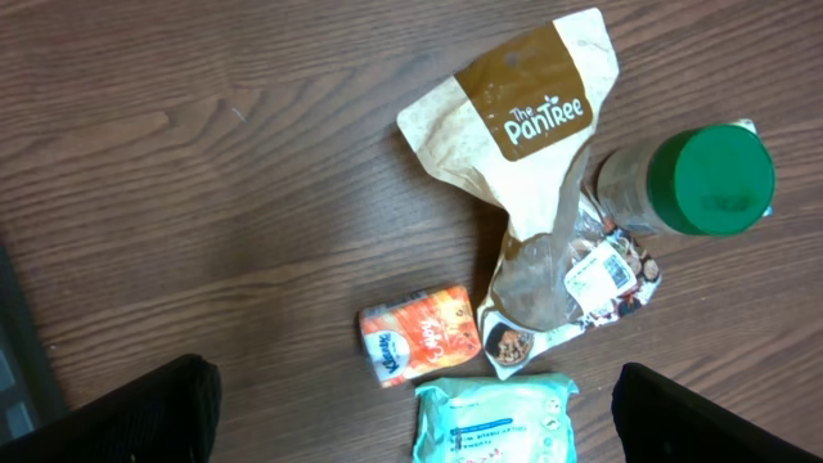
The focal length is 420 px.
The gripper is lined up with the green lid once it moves 0.175m to the right and 0.001m up.
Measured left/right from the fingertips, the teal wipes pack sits 0.057m to the right.
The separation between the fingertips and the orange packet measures 0.190m.
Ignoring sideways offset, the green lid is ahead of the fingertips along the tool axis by 0.163m.
